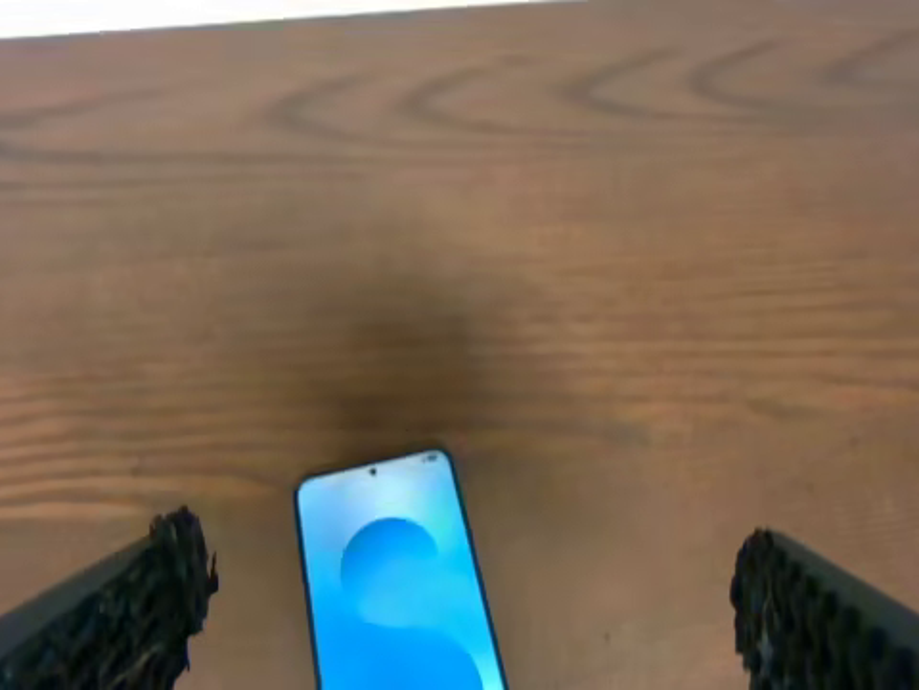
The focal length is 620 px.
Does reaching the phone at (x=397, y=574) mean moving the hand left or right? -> left
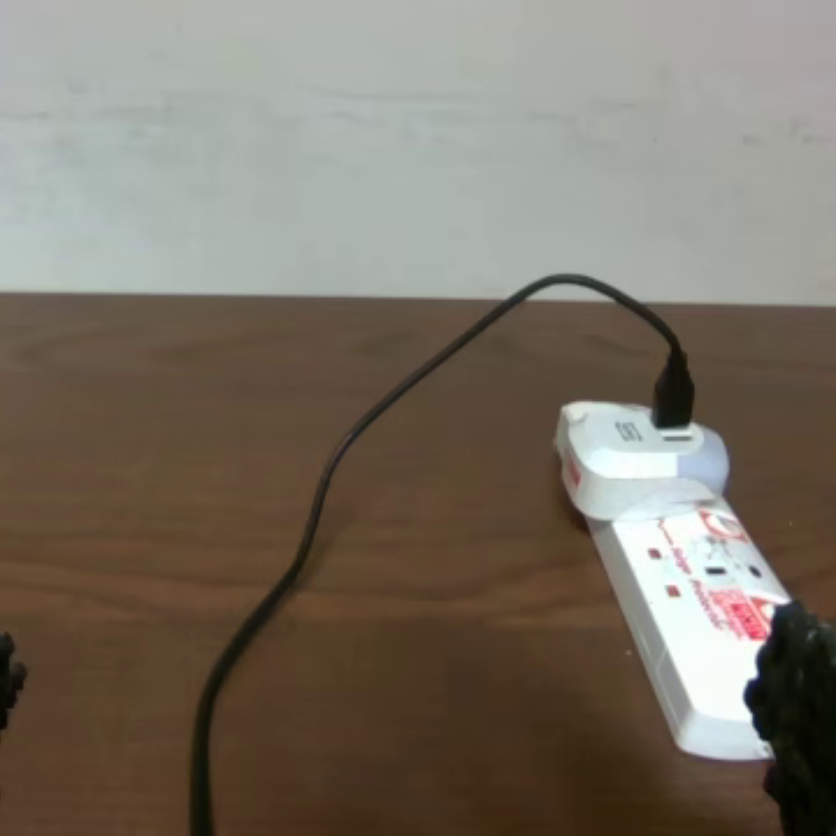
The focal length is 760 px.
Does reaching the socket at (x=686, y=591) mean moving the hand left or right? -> right
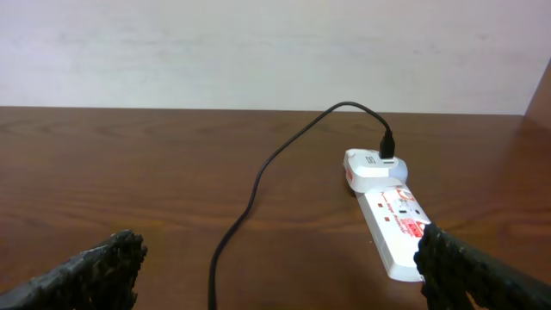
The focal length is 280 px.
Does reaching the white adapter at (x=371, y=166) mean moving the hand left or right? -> right
